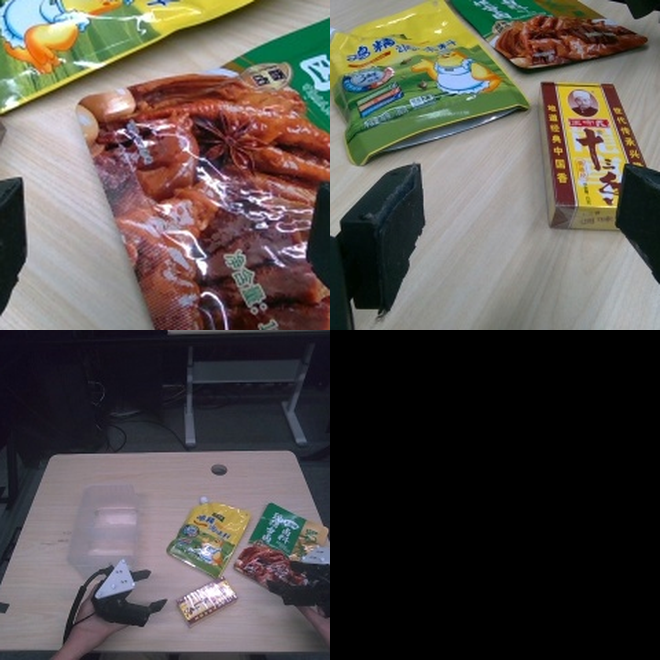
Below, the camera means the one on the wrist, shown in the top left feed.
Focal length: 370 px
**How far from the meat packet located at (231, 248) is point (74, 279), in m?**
Approximately 0.06 m.

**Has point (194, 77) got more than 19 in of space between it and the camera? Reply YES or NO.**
NO

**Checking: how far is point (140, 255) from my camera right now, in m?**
0.15 m, roughly.

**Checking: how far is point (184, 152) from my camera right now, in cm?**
Point (184, 152) sits about 16 cm away.

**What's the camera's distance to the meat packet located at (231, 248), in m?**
It's 0.14 m away.

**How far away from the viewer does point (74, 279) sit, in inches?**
It's 6 in away.

